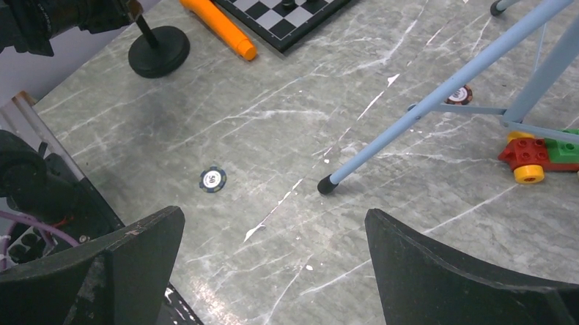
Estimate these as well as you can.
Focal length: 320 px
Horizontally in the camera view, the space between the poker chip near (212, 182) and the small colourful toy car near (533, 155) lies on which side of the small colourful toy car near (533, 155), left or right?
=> left
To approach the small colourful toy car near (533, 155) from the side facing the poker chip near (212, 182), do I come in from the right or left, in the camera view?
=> left
